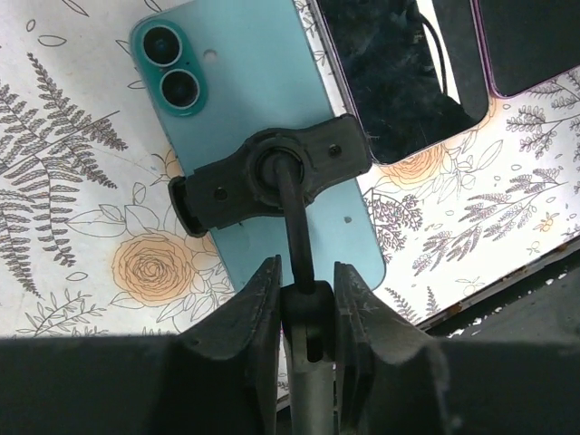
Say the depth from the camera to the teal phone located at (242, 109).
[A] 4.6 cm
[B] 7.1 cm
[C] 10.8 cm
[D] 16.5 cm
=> D
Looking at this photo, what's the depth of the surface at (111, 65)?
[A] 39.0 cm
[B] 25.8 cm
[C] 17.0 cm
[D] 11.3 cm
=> C
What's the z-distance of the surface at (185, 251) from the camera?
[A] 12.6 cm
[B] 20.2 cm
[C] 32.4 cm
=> B
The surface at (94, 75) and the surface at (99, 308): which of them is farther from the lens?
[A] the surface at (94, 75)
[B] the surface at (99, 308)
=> B
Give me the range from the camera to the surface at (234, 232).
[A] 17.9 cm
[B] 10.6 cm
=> A
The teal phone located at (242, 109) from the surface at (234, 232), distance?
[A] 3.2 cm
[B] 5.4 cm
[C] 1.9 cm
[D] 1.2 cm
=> B
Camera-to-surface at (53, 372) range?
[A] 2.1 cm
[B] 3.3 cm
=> B
